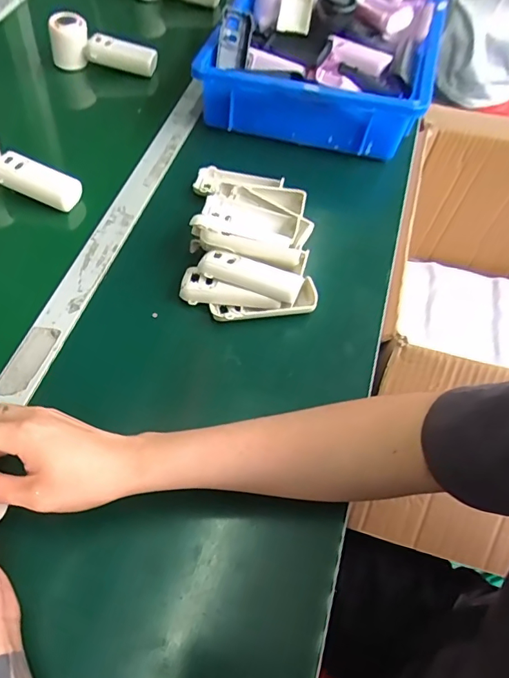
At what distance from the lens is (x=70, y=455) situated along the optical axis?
0.308 m

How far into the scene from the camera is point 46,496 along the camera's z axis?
0.972ft

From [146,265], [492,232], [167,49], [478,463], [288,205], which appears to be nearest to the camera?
[478,463]

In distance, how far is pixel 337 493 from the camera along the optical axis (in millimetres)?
372

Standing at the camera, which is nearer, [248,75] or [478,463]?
[478,463]

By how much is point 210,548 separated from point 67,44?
0.771m

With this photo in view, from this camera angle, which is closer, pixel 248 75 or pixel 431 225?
pixel 248 75

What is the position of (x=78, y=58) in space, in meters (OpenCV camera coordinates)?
(-0.280, -0.423, 0.784)

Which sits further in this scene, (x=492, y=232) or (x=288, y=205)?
(x=492, y=232)

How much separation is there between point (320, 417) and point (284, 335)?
0.138 metres

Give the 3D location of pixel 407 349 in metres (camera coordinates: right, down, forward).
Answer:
(0.151, 0.018, 0.525)

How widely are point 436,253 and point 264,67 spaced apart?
1.578 ft

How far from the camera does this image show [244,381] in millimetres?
468

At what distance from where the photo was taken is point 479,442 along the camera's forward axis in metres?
0.327

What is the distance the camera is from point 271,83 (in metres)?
0.647

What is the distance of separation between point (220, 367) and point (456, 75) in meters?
1.225

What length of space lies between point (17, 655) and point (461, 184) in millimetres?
881

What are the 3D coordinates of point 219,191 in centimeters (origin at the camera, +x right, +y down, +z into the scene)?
(-4.7, -16.4, 59.0)

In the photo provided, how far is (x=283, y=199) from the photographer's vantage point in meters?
0.593

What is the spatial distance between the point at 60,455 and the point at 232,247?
29.7cm

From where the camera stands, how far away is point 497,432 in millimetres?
320

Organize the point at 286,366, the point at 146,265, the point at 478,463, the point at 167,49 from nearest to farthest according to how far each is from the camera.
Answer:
the point at 478,463, the point at 286,366, the point at 146,265, the point at 167,49

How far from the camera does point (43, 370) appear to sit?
0.439 metres
